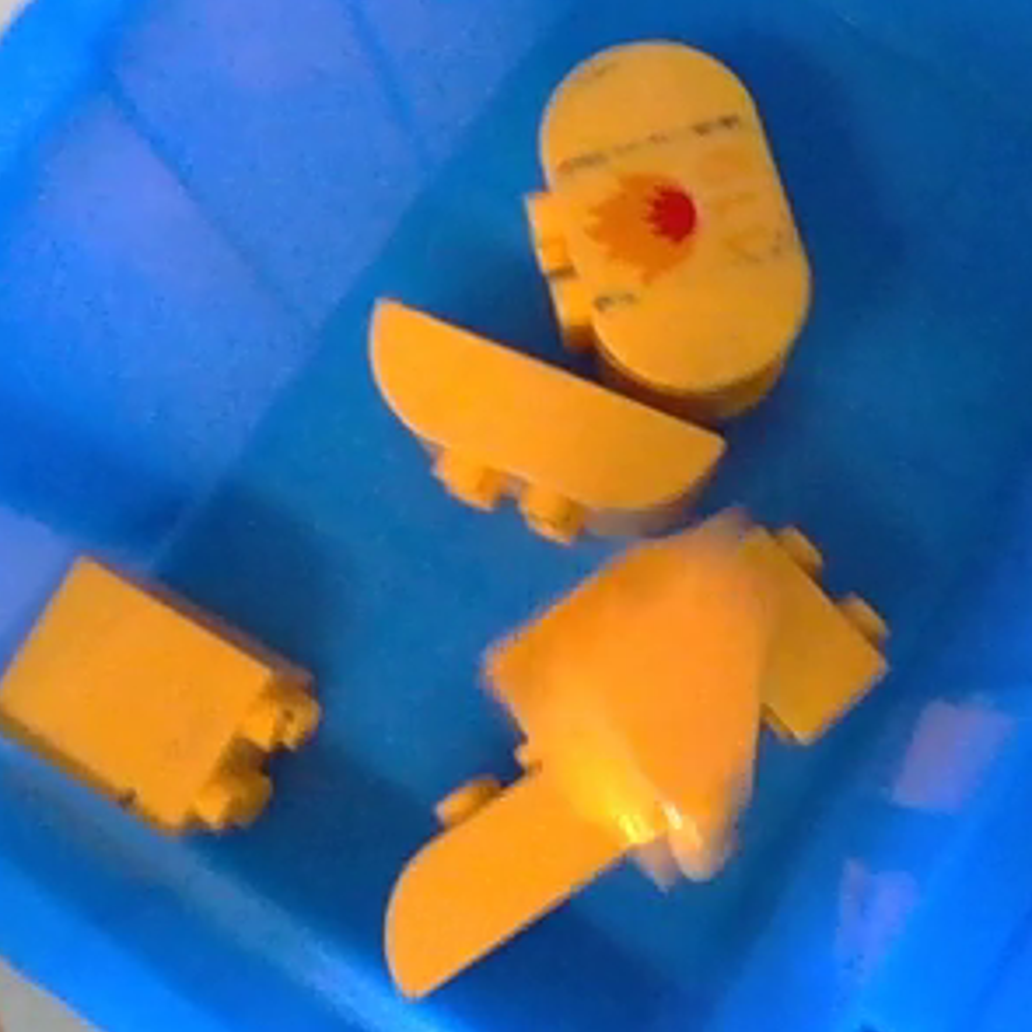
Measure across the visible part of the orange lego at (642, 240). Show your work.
Physical size ~ 4.5 cm
Opposite edges: (543, 272), (786, 195)
Size in pixels = sqrt((786 - 543)**2 + (272 - 195)**2) = 255 px
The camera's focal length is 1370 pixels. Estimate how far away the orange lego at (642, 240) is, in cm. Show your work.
Distance from the camera = focal length * physical size / size in pixels = 1370 * 4.5 / 255 = 24.2 cm
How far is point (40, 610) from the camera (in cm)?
22.7
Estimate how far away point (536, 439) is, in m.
0.23
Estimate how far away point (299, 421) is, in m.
0.26
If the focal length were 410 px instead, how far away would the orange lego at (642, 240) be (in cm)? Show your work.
Distance from the camera = focal length * physical size / size in pixels = 410 * 4.5 / 255 = 7.2 cm
